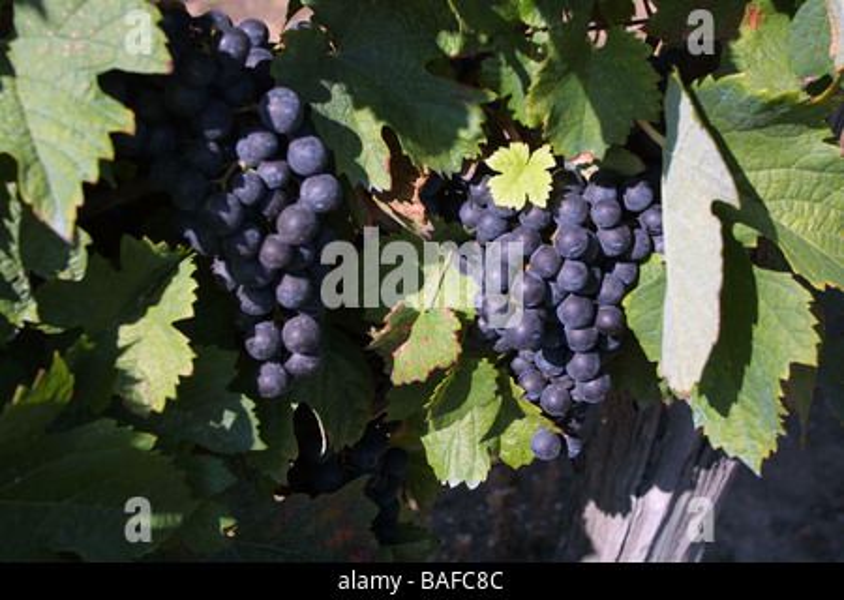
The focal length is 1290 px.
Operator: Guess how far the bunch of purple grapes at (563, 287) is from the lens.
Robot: Roughly 0.604 meters
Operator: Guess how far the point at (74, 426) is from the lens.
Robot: Roughly 0.562 meters
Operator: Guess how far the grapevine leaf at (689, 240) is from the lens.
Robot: Roughly 0.563 meters
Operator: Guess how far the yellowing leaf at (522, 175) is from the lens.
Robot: Roughly 0.591 meters
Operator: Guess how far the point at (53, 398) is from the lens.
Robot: Roughly 0.538 meters
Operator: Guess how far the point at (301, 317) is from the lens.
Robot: Roughly 0.582 meters
